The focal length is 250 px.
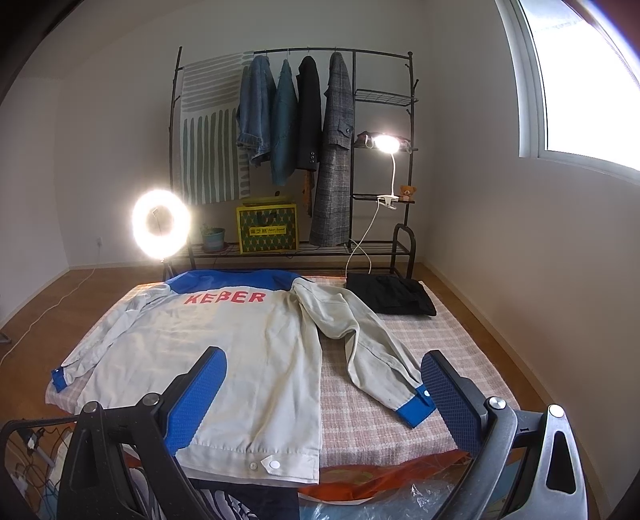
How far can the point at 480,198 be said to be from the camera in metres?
1.213

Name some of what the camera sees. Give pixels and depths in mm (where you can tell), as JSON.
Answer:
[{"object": "folded black garment", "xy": [389, 294], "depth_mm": 740}, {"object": "blue cuff", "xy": [414, 410], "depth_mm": 389}, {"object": "clip lamp", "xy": [386, 144], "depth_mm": 1027}, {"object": "lit ring light", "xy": [161, 219]}, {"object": "clothes rack", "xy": [353, 120], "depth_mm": 1010}, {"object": "yellow box", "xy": [267, 227], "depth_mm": 1340}]

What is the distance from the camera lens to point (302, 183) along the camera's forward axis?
1.393 metres

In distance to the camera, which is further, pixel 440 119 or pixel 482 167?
pixel 440 119

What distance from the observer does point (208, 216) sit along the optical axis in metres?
1.449

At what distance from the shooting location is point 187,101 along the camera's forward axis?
1.044 meters

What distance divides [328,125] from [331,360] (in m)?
0.980

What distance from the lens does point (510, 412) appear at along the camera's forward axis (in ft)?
0.190

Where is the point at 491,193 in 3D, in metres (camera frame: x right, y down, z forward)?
(0.966, -0.467, 1.105)

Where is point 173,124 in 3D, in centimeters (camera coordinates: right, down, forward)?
(-94.7, -97.2, 115.3)

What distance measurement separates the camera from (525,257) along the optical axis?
88.7 cm

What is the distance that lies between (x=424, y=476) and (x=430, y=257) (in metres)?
1.706

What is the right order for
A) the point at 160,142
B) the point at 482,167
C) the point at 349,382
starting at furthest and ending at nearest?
the point at 160,142 → the point at 482,167 → the point at 349,382

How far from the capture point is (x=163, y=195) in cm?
85.5

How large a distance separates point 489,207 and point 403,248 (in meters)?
0.630

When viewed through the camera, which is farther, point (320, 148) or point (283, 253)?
point (283, 253)

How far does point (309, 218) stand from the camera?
1.449 m

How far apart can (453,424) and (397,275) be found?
66.90 inches
